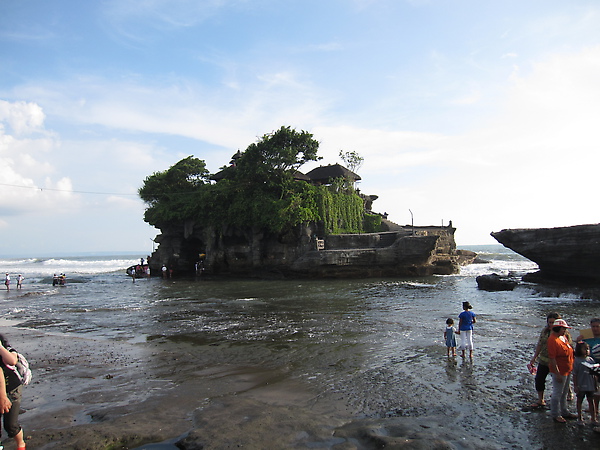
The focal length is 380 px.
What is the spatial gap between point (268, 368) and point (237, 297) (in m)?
14.0

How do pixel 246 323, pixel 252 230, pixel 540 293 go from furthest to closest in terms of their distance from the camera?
pixel 252 230, pixel 540 293, pixel 246 323

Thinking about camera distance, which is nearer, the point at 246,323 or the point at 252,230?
the point at 246,323

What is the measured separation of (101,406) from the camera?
6746 millimetres

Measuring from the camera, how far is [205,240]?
3850 cm

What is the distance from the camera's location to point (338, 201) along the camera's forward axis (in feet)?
124

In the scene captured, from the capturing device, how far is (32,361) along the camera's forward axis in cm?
991

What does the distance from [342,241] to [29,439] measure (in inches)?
1214

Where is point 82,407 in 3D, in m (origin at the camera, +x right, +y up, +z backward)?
(-3.83, -3.21, -6.70)

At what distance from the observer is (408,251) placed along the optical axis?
32.3 meters

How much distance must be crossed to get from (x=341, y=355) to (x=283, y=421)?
4420 millimetres

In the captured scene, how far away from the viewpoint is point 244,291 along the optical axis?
25781 mm

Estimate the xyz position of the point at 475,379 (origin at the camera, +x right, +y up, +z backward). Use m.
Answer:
(3.67, -3.23, -7.96)

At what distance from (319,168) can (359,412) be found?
40691 mm

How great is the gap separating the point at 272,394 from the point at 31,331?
11828mm

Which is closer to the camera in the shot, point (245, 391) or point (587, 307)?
point (245, 391)

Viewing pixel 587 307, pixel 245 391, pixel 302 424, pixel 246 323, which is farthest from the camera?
pixel 587 307

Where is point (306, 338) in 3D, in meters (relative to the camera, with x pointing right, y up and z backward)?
(0.21, -3.60, -12.07)

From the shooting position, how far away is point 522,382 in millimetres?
7715

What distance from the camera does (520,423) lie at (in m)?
5.81

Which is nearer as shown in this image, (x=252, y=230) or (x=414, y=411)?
(x=414, y=411)

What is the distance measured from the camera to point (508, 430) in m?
5.59

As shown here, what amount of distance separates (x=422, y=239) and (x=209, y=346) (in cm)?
2436
